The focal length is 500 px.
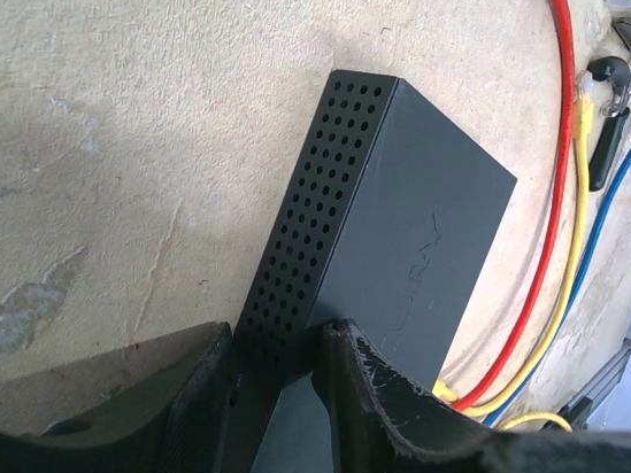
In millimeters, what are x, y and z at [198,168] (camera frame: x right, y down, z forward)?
(-30, -17, 126)

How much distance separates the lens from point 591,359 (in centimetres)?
58.8

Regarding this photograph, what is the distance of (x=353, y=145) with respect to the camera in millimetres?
138

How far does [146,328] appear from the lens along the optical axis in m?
0.129

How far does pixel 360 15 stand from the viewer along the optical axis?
5.87 inches

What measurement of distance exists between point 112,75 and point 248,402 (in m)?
0.094

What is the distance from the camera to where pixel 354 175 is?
0.446 ft

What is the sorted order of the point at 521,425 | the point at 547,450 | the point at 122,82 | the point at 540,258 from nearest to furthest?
1. the point at 547,450
2. the point at 122,82
3. the point at 540,258
4. the point at 521,425

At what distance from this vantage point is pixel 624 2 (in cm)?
27.6

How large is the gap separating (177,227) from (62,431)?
6.3 cm

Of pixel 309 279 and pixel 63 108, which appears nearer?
pixel 63 108

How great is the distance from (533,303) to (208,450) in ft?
0.930

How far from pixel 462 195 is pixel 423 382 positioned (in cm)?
8.0

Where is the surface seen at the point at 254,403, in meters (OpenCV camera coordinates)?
(-0.018, 0.048, 0.142)

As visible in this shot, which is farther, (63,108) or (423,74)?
(423,74)

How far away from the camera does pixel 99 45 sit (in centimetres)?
10.0

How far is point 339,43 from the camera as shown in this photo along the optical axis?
0.147 meters

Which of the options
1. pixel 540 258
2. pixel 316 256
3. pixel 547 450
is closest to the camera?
pixel 547 450

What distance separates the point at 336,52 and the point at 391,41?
1.03 inches

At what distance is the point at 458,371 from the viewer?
293 millimetres

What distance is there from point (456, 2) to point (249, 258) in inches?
4.78

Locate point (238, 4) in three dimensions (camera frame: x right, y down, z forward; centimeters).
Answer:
(-1.9, -5.6, 12.0)

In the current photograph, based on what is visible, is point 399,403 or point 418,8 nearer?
point 399,403
